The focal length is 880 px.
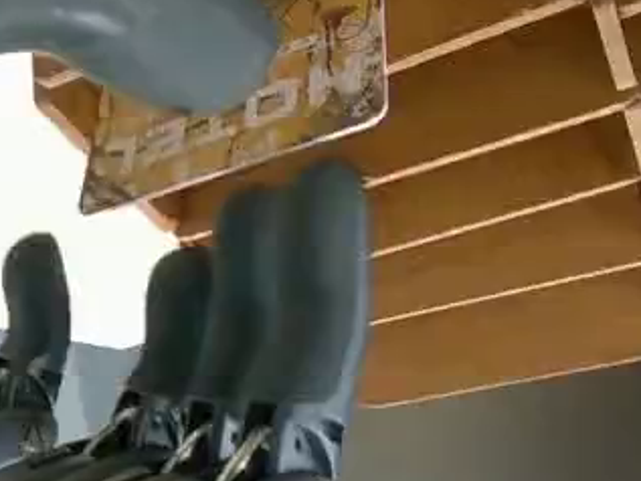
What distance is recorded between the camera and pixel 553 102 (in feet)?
0.575

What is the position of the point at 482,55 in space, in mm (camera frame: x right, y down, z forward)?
(32, -37, 185)

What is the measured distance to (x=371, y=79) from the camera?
0.419 feet

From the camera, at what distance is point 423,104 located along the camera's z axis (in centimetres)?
18.8

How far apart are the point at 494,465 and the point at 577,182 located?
0.557 ft

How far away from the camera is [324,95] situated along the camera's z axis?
5.12 inches

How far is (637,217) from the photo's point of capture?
208mm

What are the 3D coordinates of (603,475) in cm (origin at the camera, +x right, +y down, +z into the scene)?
(10.0, 8.4, 31.2)

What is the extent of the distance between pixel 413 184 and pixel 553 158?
0.107 ft

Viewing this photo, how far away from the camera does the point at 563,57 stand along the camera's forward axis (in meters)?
0.177

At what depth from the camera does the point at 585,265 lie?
0.210 m

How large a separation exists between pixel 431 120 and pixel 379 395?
99 mm

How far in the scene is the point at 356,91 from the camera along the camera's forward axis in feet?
0.419

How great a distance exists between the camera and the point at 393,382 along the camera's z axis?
255mm

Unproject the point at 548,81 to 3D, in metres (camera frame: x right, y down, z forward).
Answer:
(0.044, -0.030, 0.177)
